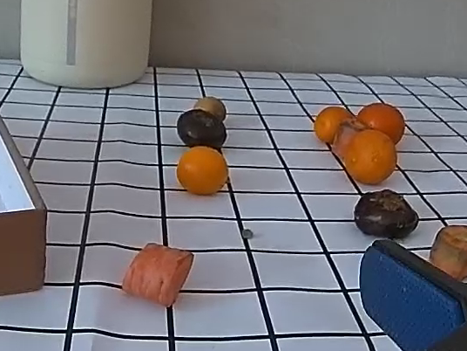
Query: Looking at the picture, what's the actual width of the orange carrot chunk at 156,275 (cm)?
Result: 2.8 centimetres.
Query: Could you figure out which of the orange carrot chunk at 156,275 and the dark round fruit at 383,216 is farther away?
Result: The dark round fruit.
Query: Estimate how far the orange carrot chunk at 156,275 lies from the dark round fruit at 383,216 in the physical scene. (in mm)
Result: 160 millimetres.
